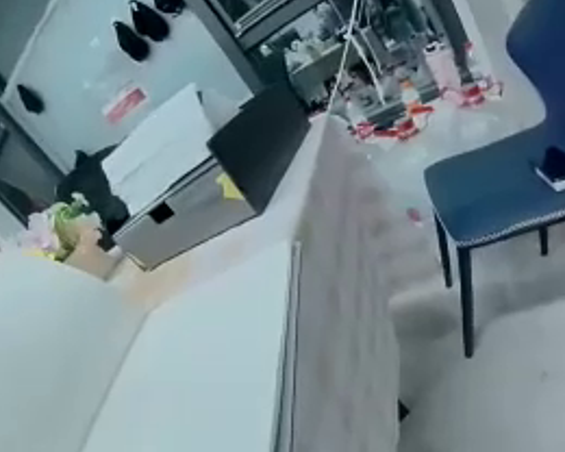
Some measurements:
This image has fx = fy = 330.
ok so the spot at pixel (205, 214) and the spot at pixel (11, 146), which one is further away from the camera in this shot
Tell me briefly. The spot at pixel (11, 146) is further away.
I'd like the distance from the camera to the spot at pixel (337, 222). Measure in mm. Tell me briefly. 346 mm or so.
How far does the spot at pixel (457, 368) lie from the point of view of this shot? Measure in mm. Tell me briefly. It's 797 mm away.
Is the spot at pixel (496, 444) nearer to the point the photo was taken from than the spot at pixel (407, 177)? yes
